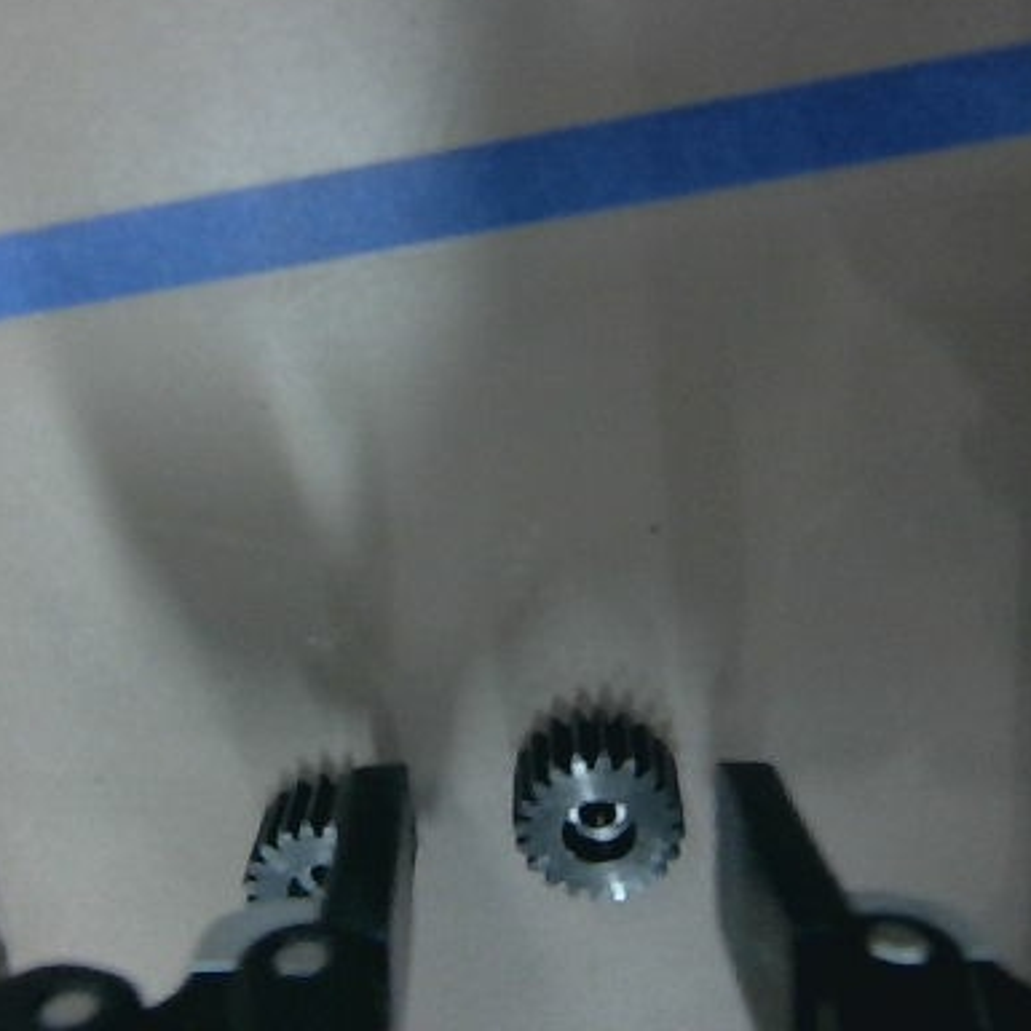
<question>Not the length, the width: how wide is the bearing gear near [598, 810]? Tell me briefly.</question>
<answer>Probably around 2.1 cm.</answer>
